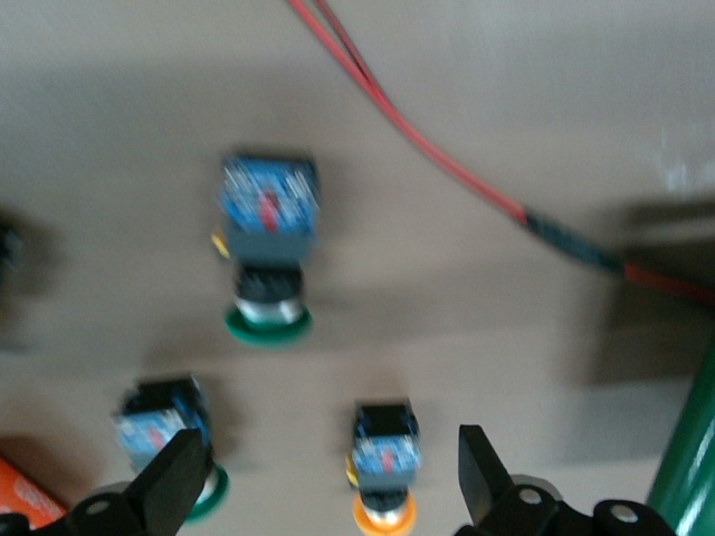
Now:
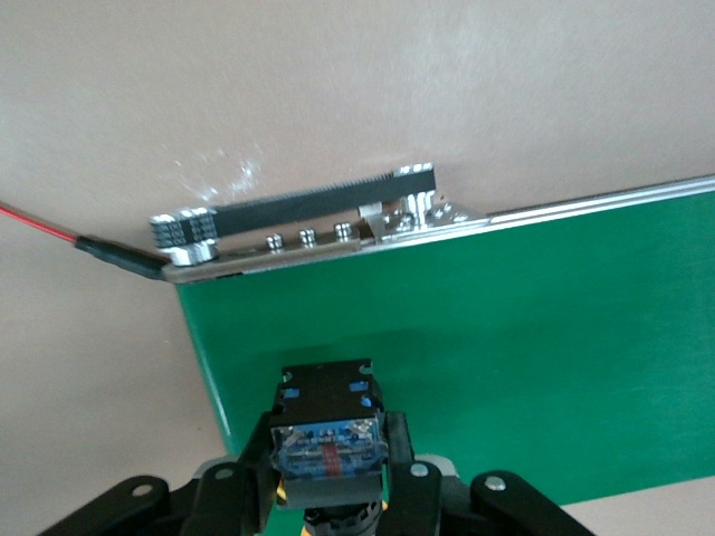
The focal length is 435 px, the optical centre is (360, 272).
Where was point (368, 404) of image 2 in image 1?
moved
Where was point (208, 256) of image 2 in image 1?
out of view
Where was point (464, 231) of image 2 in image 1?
out of view
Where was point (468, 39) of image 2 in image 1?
out of view
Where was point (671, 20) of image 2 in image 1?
out of view
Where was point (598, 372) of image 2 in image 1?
out of view
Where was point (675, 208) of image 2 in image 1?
out of view
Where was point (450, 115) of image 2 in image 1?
out of view
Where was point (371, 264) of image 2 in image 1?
out of view
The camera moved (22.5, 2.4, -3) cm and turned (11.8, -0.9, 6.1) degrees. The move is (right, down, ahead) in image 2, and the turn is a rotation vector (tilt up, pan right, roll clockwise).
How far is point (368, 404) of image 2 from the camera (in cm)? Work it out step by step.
Same point in image 1: it moved, so can't triangulate
Estimated depth ≈ 13.7 cm
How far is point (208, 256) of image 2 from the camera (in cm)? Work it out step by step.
Same point in image 1: out of view, so can't triangulate
Estimated depth ≈ 17.6 cm
